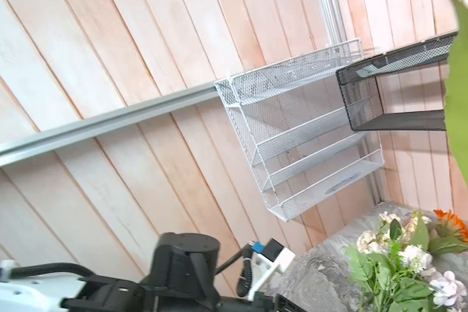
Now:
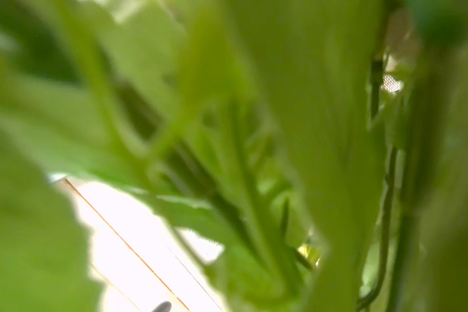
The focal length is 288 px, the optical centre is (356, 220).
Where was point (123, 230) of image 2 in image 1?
[205, 168]
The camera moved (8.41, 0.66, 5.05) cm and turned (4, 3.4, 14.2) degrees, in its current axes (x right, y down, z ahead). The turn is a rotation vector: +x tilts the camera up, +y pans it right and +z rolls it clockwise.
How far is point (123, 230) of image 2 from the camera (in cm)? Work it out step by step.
Same point in image 1: (205, 168)
Lens distortion: small
Without the rotation = (205, 168) rotated by (-4, -3.4, -14.2) degrees = (178, 229)
Parallax in x = 178 - 123 = 55 px
Pixels from centre = 178 - 356 = -178 px
Depth = (focal length × move right - pixels from centre × move ahead) / parallax = (288 × 8.41 - (-178) × 5.05) / 55 = (2422.08 - (-898.9)) / 55 = 3320.98 / 55 = 60.4 cm
